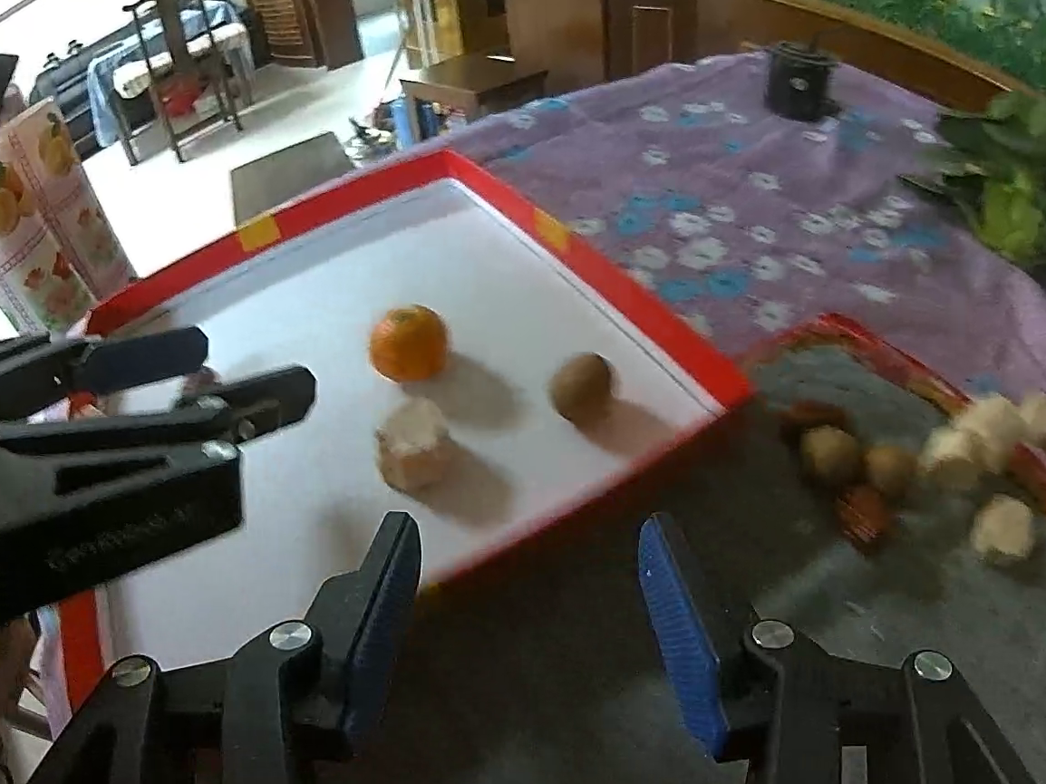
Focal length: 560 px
Determine whether the kiwi is narrower than 0.048 metres. Yes or no?
Answer:
Yes.
Find the depth of the grey mat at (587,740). [metres]
Answer:
0.137 metres.
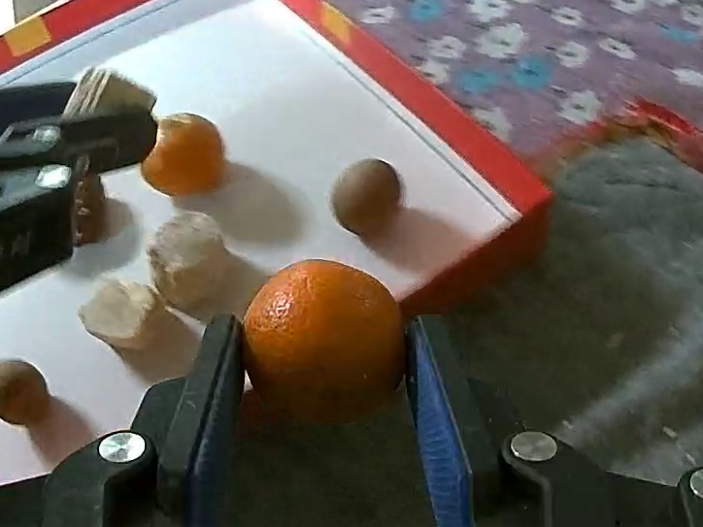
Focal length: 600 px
Determine whether the orange is narrower than 0.079 metres. Yes or no?
Answer:
Yes.
Find the depth of the orange. [metres]
Answer:
0.107 metres.
